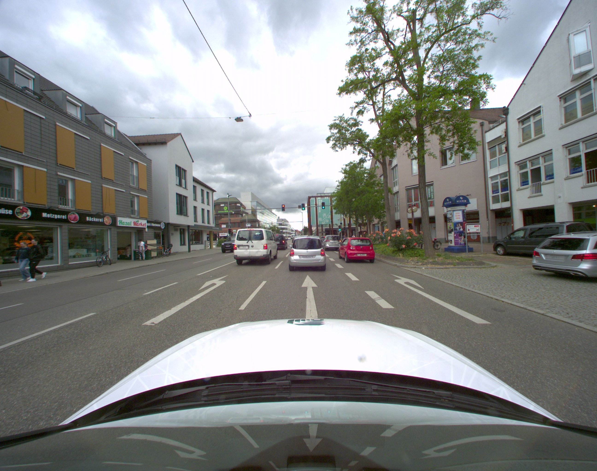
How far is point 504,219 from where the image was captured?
23.5m

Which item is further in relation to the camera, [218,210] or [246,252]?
[218,210]

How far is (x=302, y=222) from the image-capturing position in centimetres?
6493

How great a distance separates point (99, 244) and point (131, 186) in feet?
15.9

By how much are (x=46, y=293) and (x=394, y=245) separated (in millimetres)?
15703

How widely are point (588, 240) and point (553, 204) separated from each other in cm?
1295

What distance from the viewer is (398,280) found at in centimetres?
762

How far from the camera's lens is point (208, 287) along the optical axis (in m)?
6.82

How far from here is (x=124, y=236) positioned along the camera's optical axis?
21118mm

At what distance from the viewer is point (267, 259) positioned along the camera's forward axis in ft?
39.7

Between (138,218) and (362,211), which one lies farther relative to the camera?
(362,211)

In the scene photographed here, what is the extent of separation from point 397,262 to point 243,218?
216 feet

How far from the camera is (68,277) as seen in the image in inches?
416

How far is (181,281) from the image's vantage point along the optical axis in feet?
25.8

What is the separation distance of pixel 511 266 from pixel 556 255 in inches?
108

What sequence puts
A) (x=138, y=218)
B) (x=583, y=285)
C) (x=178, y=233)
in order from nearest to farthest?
1. (x=583, y=285)
2. (x=138, y=218)
3. (x=178, y=233)

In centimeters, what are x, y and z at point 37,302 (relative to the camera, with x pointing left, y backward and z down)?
(692, -582, 176)

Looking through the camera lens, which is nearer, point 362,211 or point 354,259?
point 354,259

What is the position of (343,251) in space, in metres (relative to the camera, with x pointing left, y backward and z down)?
(-2.47, -13.43, 1.03)

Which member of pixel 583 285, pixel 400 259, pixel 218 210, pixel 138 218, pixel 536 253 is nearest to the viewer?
pixel 583 285

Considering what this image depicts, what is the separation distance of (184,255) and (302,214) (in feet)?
146

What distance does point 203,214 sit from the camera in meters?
37.0

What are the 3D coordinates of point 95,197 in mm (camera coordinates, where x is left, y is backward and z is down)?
(13805, -14897, -2396)
